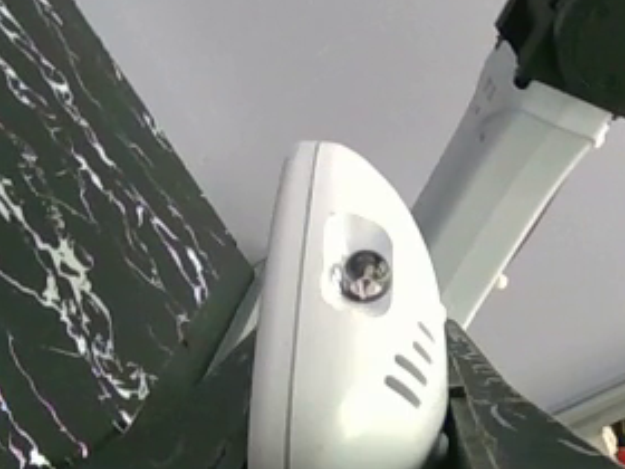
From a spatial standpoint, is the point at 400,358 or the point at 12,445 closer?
the point at 400,358

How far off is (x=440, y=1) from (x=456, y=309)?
368mm

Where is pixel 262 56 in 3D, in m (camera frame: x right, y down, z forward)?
(-0.045, -0.161, 0.793)

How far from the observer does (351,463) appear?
0.265 ft

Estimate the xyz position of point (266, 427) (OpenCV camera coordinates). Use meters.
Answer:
(-0.004, 0.018, 0.082)

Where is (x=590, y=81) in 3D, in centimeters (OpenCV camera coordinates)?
(12.8, -7.0, 39.1)

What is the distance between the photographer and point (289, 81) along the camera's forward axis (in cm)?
79.7

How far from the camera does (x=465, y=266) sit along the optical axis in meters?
0.469

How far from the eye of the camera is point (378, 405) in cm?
8.2

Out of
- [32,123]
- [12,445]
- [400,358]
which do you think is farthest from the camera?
[32,123]

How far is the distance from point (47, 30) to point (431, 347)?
0.631m

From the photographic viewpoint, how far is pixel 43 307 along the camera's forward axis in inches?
19.41

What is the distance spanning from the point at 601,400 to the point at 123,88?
21.49 inches

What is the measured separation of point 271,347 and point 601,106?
35.6 centimetres

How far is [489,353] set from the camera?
0.866 meters

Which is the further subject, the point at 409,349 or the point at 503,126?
the point at 503,126

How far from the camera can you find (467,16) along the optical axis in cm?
75.7

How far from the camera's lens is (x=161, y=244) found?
2.157 feet

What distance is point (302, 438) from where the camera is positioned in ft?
0.263

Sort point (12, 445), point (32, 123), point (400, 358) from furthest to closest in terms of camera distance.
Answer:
1. point (32, 123)
2. point (12, 445)
3. point (400, 358)

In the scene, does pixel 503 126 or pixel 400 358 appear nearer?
pixel 400 358

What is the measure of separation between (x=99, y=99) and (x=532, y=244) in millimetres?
413
